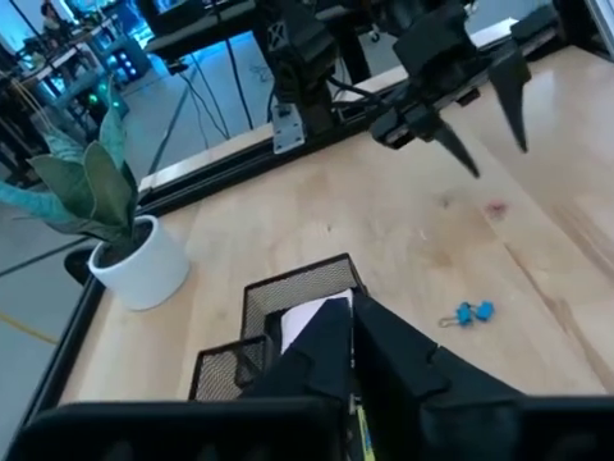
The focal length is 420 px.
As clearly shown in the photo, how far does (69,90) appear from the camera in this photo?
13.746 feet

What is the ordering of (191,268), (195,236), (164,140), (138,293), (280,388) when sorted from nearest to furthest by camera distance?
(280,388)
(138,293)
(191,268)
(195,236)
(164,140)

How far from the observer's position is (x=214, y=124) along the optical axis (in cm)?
332.3

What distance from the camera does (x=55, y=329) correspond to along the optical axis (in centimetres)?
220.3

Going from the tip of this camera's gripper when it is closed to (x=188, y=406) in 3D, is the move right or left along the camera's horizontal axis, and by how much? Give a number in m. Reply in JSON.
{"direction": "left", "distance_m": 0.020}

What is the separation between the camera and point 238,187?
65.0 cm

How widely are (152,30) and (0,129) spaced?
3.658m

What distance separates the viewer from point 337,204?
0.516 m

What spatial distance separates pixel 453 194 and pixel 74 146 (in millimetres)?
406

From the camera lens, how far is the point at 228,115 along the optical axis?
3310 mm

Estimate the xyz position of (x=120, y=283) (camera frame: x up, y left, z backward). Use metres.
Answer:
(-0.062, 0.218, -0.483)

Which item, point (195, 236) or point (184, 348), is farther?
point (195, 236)

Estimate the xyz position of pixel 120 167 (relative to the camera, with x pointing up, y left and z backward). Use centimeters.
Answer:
(6.8, 20.0, -44.4)

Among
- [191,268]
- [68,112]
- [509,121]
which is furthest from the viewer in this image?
[68,112]

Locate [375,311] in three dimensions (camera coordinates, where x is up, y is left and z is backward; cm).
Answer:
(-1.8, -1.5, -9.4)

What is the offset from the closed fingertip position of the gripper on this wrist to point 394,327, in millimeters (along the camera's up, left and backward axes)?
(1, -7, 26)

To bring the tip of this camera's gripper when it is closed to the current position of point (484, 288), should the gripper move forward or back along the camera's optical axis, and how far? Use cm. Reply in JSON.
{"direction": "forward", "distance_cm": 23.4}

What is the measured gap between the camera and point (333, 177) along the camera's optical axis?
0.563 meters

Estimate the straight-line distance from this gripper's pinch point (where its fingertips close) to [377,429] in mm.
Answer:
34

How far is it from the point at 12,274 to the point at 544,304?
3.490 metres

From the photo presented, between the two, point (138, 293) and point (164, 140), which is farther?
point (164, 140)

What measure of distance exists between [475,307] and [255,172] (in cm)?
41.3

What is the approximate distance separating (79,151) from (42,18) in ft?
16.249

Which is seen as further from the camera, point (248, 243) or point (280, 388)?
point (248, 243)

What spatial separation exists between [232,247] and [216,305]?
94 millimetres

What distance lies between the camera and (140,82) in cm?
517.2

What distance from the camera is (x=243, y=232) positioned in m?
0.551
